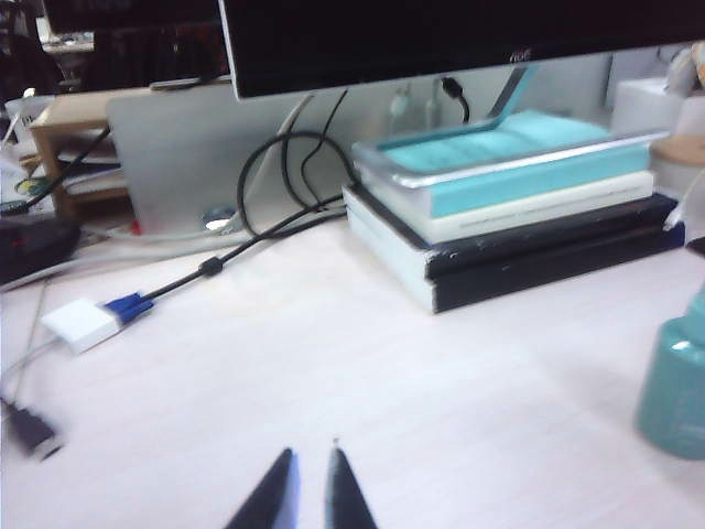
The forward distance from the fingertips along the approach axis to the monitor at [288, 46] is 36cm.
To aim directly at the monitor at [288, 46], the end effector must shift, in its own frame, up.
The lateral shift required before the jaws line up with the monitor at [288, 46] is 5cm left.
